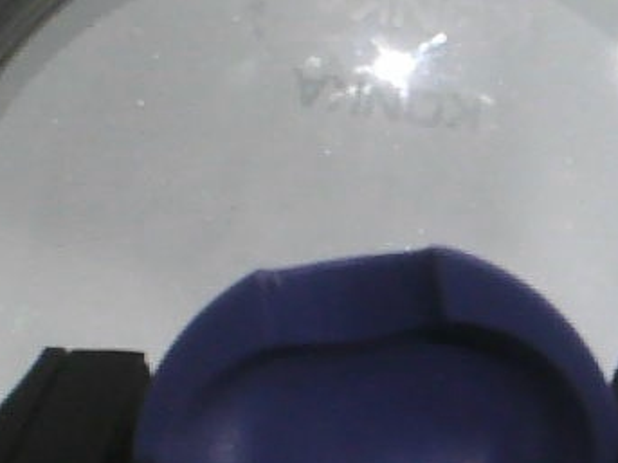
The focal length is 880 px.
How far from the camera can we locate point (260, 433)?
102mm

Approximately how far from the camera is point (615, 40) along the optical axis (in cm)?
15.5

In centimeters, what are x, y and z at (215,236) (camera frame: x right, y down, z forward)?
(-1.7, 0.1, 16.3)

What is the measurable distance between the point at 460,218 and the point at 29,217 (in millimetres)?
78

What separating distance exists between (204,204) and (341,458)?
0.071 metres

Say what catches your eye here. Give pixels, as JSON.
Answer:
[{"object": "glass lid", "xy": [341, 96]}]

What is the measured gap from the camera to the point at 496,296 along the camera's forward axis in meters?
0.099

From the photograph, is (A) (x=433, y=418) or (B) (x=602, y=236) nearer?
(A) (x=433, y=418)

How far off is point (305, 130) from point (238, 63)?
17mm

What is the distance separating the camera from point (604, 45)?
0.155m

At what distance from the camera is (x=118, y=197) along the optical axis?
0.163m

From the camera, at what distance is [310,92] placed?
0.158 m

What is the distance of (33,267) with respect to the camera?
0.541 ft

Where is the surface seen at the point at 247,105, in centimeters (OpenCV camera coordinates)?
(-1.1, -2.3, 15.9)

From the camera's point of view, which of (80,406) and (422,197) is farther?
(422,197)

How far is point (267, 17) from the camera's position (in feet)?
0.512

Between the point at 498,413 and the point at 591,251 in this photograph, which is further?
the point at 591,251

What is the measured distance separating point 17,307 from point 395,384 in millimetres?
90
